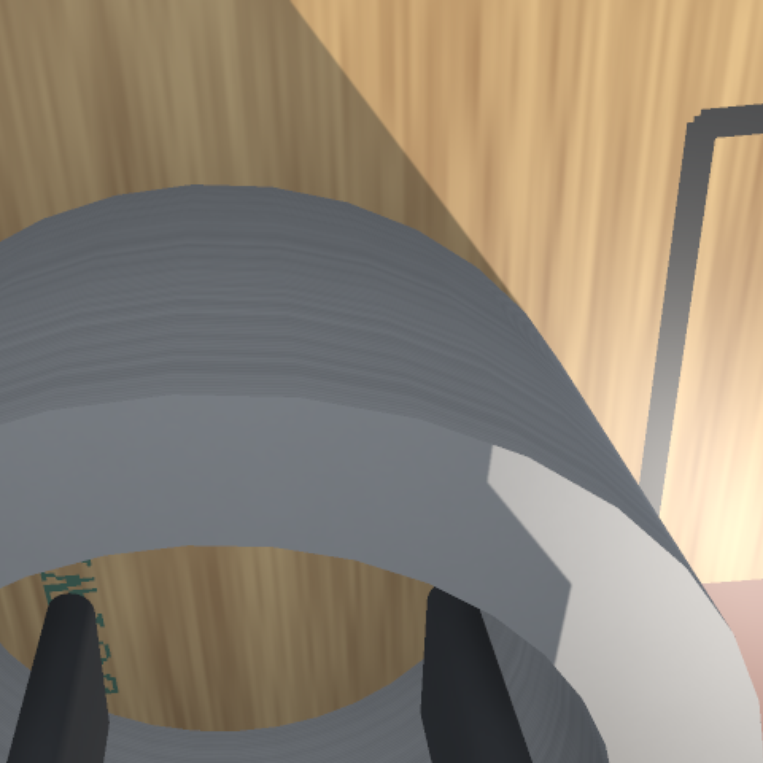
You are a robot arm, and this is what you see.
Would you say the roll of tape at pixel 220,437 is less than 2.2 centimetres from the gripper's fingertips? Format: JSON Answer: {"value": false}
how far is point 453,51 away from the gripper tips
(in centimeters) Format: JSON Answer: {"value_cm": 7.0}
